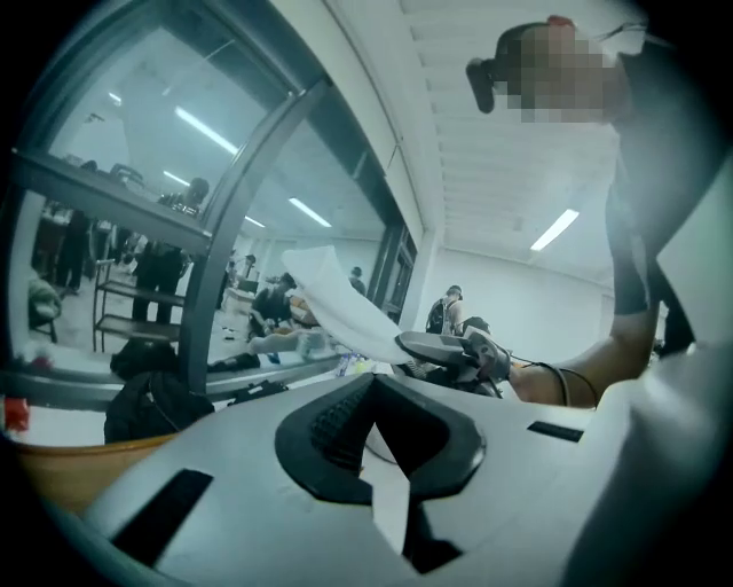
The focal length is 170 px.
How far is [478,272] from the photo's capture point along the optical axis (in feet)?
11.39

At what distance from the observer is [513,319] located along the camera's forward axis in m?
3.03

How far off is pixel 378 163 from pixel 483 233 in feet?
9.24

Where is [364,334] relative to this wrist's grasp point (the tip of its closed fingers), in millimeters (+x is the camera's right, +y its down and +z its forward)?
(-15, -3, 96)

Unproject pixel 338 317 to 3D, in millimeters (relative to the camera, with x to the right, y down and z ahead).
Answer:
(-40, 30, 213)

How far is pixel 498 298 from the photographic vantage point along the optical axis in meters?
3.21

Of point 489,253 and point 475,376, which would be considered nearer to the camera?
point 475,376

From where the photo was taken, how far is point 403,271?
9.758ft

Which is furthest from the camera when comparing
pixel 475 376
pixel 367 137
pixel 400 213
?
pixel 400 213

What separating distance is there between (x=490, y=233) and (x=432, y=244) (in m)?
1.25

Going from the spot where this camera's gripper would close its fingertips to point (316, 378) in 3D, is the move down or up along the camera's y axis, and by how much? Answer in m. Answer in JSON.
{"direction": "down", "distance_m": 0.575}

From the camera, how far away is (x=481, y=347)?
0.693ft

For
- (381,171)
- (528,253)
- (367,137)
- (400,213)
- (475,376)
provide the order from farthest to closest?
(528,253) > (400,213) > (381,171) > (367,137) > (475,376)

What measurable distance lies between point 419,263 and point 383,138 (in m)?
2.13

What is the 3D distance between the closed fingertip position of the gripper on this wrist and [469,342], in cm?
17.5

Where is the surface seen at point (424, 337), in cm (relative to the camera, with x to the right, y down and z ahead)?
(6.8, 5.7, 21.0)

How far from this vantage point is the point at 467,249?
3.58 metres

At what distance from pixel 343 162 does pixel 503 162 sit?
183.8 cm

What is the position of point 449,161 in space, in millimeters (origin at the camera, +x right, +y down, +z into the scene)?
(992, -1660, 1769)

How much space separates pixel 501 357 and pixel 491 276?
4027 millimetres

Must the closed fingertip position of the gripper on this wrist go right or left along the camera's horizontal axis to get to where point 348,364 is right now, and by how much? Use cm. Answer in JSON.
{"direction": "left", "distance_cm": 18.2}

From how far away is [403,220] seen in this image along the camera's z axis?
2070 millimetres

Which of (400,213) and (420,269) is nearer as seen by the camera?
(400,213)

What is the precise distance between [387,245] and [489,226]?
6.959 ft

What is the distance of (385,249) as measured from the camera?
218.0 cm

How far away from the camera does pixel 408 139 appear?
1338mm

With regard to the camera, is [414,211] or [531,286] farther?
[531,286]
